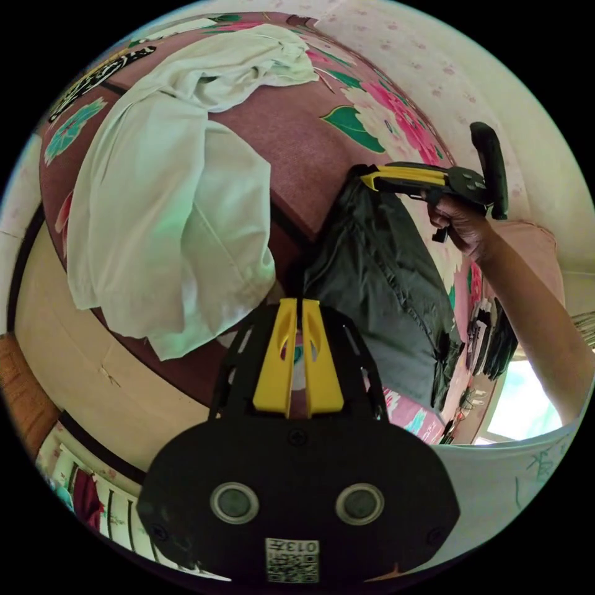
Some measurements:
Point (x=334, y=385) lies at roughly 6.8 cm from the camera.
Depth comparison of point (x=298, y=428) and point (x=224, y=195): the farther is point (x=224, y=195).
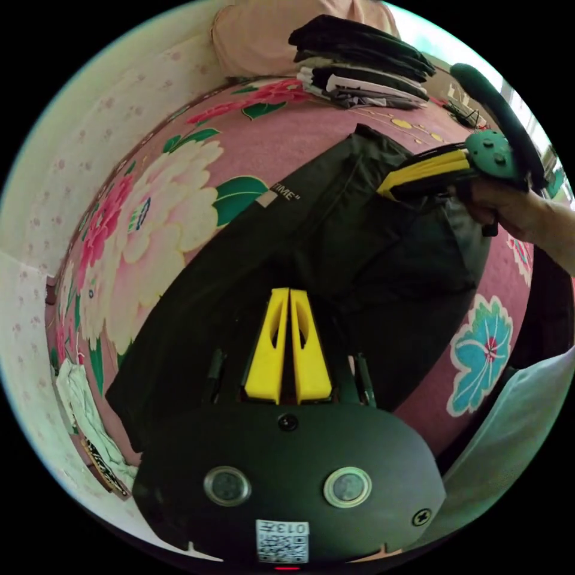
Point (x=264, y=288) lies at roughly 19.9 cm from the camera.
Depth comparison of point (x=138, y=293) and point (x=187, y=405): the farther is point (x=138, y=293).
